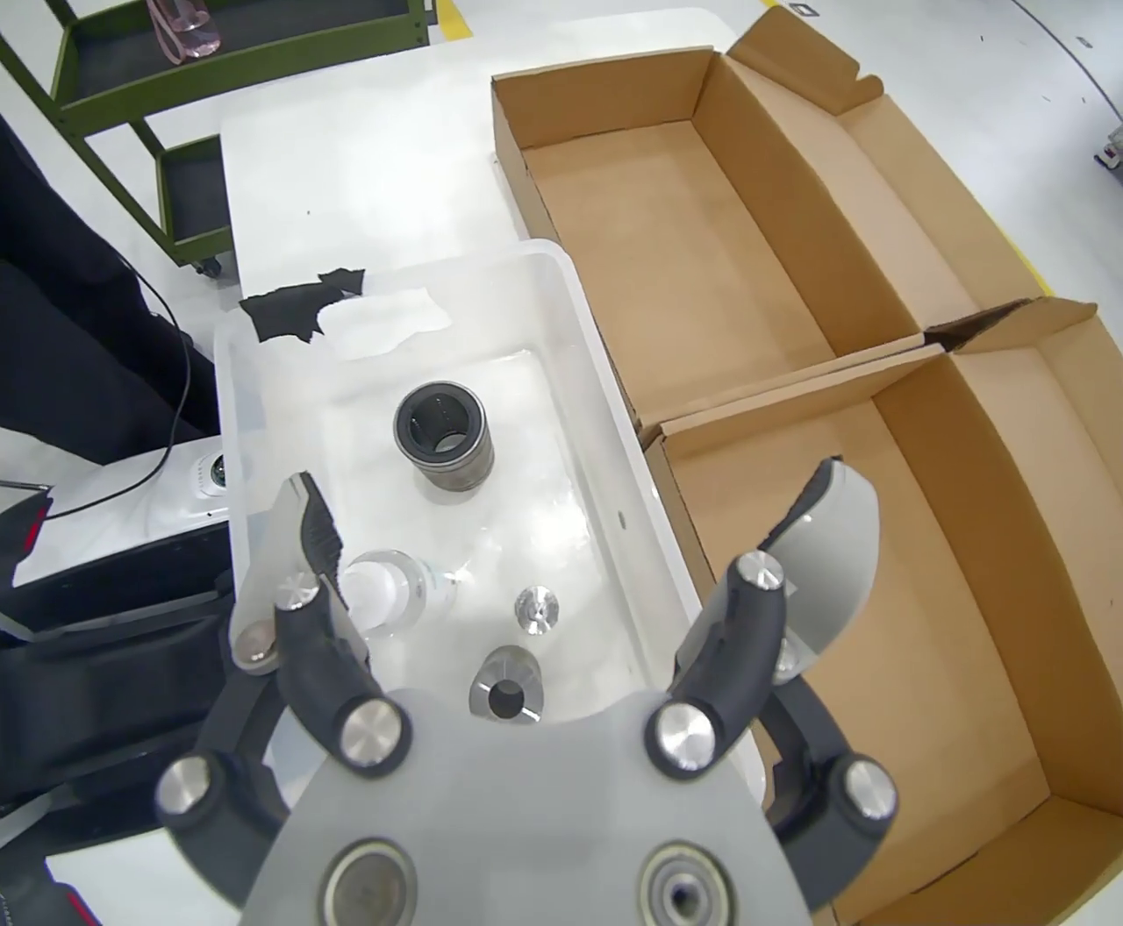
The width across the small metal disc works out to 28 millimeters.
